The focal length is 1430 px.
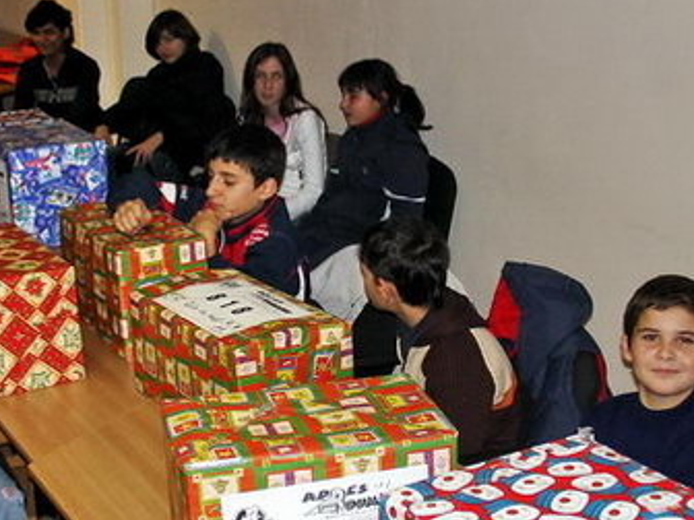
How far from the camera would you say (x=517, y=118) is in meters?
4.48

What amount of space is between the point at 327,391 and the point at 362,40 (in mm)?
3241

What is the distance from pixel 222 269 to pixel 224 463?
5.03 feet

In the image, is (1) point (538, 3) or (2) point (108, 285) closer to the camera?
(2) point (108, 285)

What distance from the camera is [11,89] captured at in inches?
295

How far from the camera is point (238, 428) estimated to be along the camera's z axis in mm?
2117

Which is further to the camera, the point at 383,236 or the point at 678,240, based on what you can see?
the point at 678,240

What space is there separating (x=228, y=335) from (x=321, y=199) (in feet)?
7.35

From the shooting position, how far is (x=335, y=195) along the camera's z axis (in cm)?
486

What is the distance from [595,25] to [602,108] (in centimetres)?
23

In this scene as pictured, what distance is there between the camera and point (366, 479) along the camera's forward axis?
207 cm

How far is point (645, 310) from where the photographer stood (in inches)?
104

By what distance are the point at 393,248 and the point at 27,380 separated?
0.95m

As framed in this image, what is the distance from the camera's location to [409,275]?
2898 mm

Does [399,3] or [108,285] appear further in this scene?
[399,3]

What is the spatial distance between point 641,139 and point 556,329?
1.14 meters

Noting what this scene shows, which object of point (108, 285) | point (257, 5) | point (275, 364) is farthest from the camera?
point (257, 5)

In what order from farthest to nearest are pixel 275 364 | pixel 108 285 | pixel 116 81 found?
1. pixel 116 81
2. pixel 108 285
3. pixel 275 364

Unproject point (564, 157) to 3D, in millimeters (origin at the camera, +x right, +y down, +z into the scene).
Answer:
(644, -301, 4260)

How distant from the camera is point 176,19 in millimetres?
5847

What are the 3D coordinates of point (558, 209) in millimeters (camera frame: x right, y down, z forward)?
(634, -151, 4309)

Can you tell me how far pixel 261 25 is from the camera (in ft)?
20.2

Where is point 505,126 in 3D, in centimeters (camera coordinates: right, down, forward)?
(50, -42, 455)
